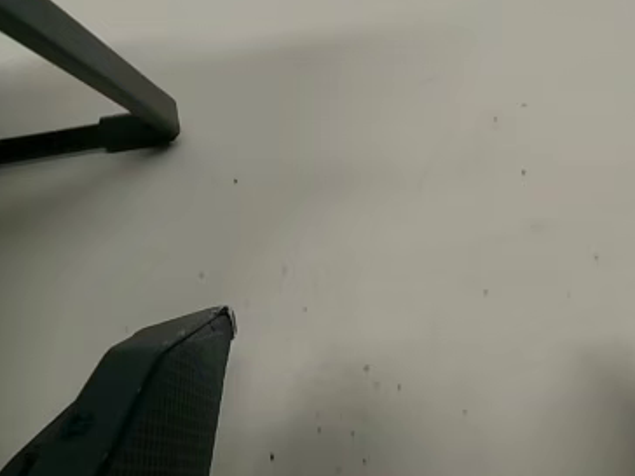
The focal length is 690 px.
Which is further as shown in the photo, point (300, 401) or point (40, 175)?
point (40, 175)

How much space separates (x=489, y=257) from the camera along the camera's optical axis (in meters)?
0.14

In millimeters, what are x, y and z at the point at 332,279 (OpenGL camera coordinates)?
(3, -9, -144)

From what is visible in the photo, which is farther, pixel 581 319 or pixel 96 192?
pixel 96 192

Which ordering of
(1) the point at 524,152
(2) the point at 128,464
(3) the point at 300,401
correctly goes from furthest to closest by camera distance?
(1) the point at 524,152 > (3) the point at 300,401 > (2) the point at 128,464

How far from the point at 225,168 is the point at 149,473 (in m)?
0.11

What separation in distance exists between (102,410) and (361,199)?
0.10m

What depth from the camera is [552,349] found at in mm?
123

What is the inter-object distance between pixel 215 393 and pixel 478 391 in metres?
0.05

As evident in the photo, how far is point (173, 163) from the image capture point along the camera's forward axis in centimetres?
18.1

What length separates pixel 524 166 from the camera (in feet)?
0.52

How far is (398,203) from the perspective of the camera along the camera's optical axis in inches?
6.17

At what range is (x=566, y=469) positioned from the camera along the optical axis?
10.7 centimetres

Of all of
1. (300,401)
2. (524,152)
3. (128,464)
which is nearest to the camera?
(128,464)

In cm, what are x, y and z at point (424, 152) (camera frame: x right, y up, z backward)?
(2.6, 2.1, -16.8)

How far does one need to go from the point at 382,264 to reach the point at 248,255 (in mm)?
30

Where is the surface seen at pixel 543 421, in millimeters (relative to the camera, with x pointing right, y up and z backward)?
(39, -31, -113)

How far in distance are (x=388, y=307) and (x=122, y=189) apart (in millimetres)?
79

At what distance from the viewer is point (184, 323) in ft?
0.31

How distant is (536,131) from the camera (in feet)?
0.55

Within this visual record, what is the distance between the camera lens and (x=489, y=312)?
5.17 inches
